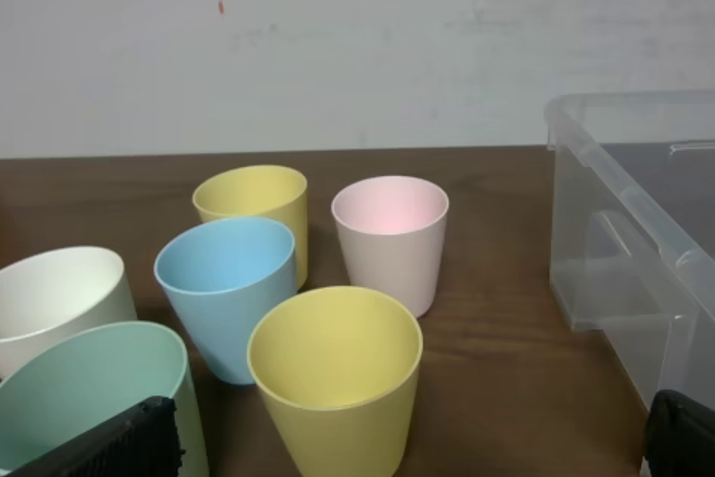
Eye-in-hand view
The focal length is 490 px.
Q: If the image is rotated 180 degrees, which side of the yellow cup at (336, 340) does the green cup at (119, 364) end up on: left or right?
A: Right
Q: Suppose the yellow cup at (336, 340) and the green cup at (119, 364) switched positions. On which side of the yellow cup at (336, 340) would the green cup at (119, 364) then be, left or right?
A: Right
